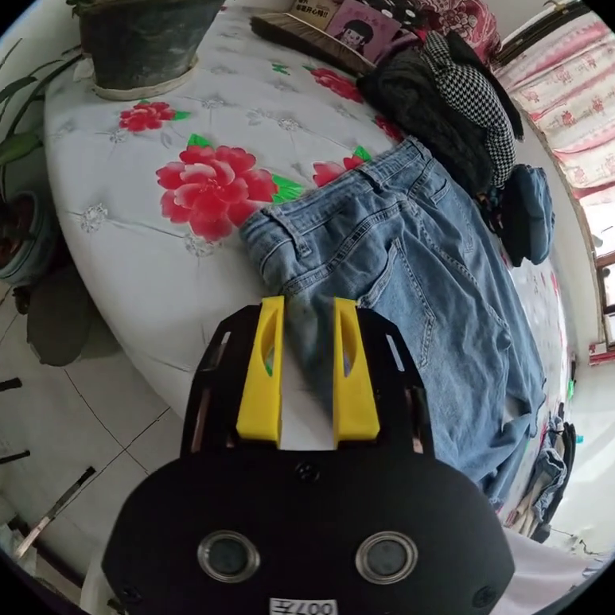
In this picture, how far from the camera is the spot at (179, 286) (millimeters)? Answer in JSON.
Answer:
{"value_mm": 190}
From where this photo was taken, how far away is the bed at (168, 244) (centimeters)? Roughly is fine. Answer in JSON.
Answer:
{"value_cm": 19}
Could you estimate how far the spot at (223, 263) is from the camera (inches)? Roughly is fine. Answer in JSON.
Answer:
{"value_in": 8}
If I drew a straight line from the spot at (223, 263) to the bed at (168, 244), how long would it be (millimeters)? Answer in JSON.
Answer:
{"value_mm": 60}
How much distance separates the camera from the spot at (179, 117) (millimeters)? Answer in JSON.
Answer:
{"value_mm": 217}
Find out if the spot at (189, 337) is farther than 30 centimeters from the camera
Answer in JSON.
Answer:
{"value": false}
